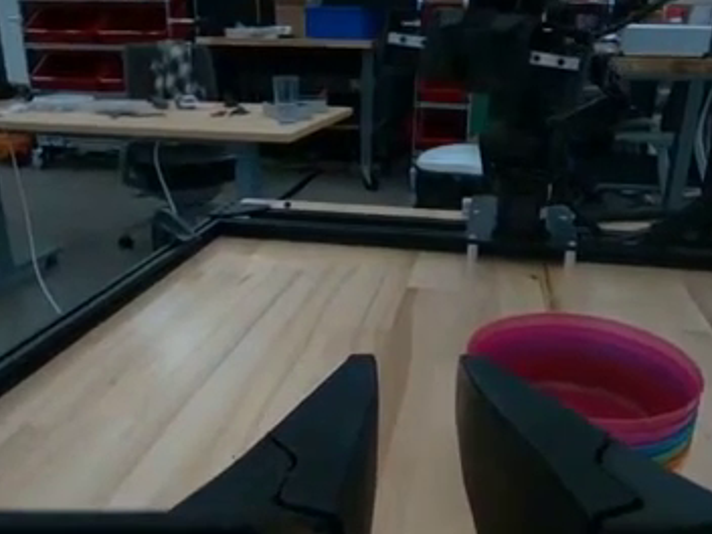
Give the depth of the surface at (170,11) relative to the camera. I'd say 532.9 centimeters.
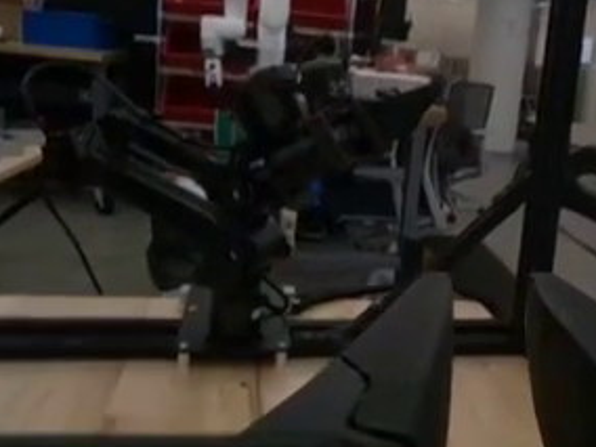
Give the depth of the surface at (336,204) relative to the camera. I'd say 330.9 centimeters.
